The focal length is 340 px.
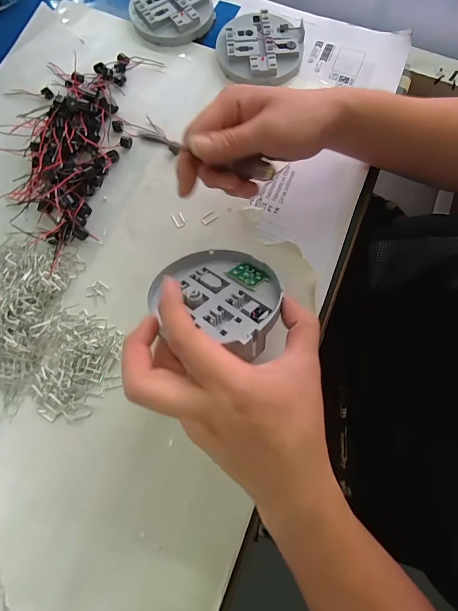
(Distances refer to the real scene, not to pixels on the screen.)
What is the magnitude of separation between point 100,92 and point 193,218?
0.186m

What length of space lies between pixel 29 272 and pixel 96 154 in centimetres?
13.1

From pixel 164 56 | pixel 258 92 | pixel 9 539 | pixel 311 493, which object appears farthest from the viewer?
pixel 164 56

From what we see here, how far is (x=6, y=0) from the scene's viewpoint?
39.4 cm

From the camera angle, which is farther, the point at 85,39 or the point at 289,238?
the point at 85,39

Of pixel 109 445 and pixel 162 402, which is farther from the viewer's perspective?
pixel 109 445

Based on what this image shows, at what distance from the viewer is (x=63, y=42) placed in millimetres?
366

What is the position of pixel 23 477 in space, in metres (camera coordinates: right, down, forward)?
(-0.160, 0.124, 0.330)

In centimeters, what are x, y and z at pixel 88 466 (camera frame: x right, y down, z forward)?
(-11.0, 11.7, 32.7)

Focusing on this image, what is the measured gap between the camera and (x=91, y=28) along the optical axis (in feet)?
1.213

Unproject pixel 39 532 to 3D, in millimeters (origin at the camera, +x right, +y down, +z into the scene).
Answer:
(-139, 158, 323)

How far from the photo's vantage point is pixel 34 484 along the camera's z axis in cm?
32.9

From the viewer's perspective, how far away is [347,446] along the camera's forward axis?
1.532 ft

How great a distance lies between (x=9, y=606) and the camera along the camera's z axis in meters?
0.319

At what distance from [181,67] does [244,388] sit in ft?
1.185

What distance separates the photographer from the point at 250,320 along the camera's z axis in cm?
27.0

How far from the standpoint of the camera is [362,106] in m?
0.239

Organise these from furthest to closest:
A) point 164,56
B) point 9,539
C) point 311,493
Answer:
point 164,56
point 9,539
point 311,493

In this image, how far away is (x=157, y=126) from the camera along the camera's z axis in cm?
34.9

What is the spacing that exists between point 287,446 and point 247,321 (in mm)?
84

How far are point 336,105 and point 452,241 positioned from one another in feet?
0.928

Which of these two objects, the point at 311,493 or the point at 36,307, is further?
the point at 36,307

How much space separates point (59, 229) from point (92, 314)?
0.091 m
